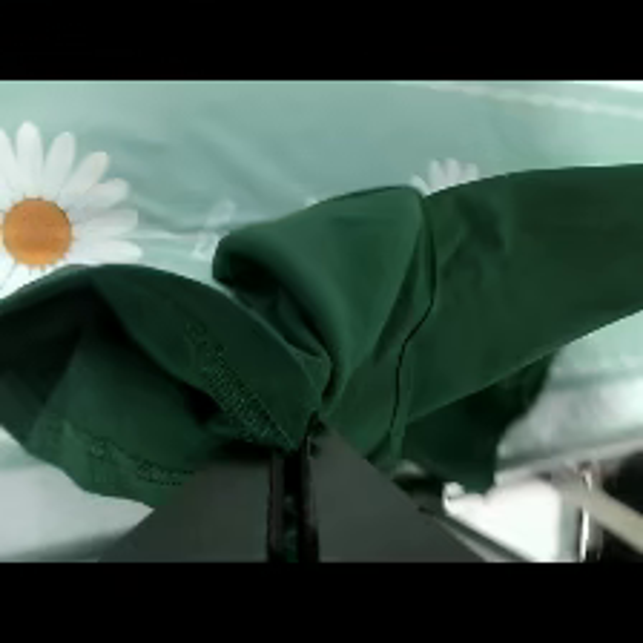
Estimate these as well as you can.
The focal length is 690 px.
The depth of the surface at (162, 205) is 429 mm.
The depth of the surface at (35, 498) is 406 mm.
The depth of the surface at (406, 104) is 518 mm.
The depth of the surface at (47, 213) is 395 mm.
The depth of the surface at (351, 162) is 497 mm.
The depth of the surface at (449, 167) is 544 mm.
